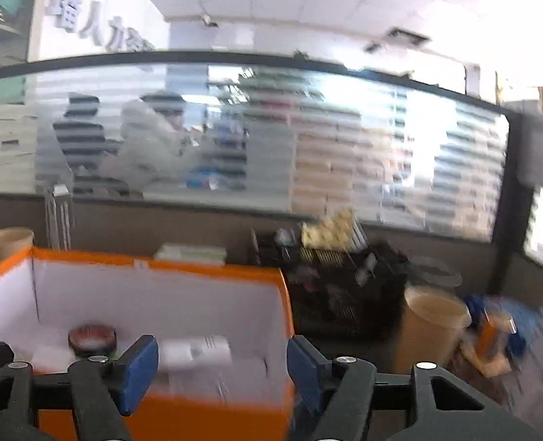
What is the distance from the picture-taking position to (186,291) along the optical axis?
0.36m

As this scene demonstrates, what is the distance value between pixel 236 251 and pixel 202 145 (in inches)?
6.22

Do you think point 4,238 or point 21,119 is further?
point 21,119

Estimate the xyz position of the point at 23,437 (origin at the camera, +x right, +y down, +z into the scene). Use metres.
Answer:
(-0.043, 0.038, 0.045)

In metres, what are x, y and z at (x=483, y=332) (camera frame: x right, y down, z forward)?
(0.184, 0.089, 0.265)

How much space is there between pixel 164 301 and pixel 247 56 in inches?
13.31

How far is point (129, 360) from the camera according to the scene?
3.63 inches

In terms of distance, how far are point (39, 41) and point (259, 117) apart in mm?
1357

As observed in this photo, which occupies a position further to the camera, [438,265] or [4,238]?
[438,265]

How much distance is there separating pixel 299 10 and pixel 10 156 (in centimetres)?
432.4

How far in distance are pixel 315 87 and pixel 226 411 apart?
429 millimetres

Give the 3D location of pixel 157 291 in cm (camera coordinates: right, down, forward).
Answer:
(-11.7, 7.3, 36.1)

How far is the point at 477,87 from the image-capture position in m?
4.59

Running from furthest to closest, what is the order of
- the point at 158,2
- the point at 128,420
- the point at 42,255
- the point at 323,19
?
the point at 323,19, the point at 158,2, the point at 42,255, the point at 128,420

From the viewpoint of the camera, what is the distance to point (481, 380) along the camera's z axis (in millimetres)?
258

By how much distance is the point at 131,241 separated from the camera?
51.5cm

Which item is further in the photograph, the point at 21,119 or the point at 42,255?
the point at 21,119

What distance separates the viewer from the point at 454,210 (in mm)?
524

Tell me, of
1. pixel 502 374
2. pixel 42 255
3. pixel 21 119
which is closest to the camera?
pixel 502 374

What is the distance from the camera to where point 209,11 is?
4.12 m

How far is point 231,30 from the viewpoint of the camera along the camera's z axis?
4536 millimetres

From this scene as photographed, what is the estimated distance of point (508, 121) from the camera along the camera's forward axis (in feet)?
1.62

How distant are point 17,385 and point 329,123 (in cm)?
48.4
